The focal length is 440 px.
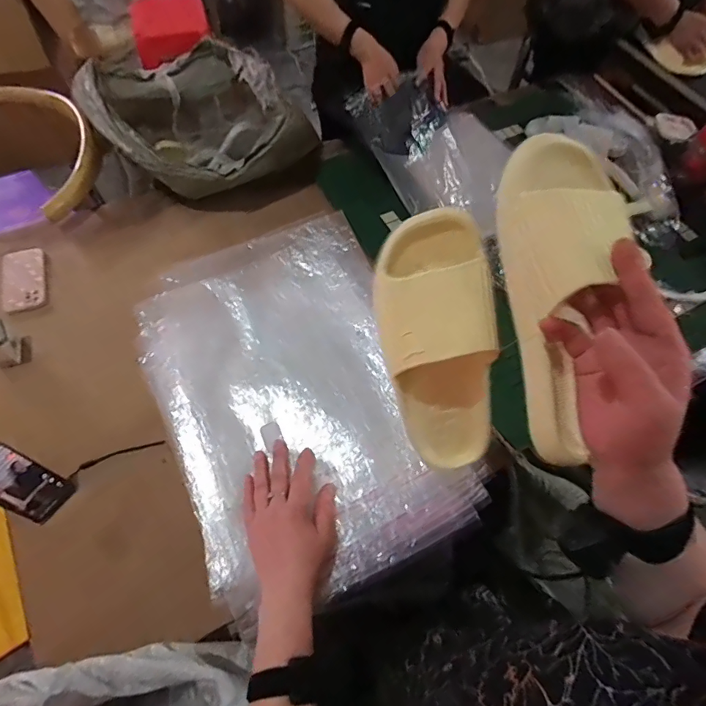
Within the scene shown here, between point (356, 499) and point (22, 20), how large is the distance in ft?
7.40

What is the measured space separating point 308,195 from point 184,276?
2.083ft

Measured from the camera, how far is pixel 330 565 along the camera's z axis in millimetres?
472

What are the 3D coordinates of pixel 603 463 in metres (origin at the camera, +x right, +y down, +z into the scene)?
(0.190, 0.084, 0.327)

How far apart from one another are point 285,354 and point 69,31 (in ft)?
7.96

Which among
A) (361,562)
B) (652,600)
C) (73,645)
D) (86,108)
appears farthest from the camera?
(86,108)

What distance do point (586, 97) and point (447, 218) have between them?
1548 millimetres

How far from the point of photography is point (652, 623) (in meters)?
0.36

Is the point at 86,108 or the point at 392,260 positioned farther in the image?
the point at 86,108

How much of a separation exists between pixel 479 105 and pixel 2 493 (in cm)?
166.1

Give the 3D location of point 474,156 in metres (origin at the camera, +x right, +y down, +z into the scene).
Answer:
(0.374, -0.599, 1.376)

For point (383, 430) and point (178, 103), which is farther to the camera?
point (178, 103)

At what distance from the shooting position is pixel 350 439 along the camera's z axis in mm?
548

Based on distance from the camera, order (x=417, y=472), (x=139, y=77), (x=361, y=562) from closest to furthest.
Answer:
(x=361, y=562)
(x=417, y=472)
(x=139, y=77)

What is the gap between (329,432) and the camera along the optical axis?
0.55 m

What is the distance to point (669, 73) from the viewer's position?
1455 mm

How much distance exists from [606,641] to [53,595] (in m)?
0.76

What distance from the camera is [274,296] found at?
646 mm

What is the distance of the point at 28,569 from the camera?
2.186 ft

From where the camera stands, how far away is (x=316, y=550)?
0.46 metres

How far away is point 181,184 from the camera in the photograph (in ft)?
3.42

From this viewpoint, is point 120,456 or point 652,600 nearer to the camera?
point 652,600

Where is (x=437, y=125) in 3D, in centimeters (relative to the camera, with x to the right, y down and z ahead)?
(20.3, -54.1, 107.8)
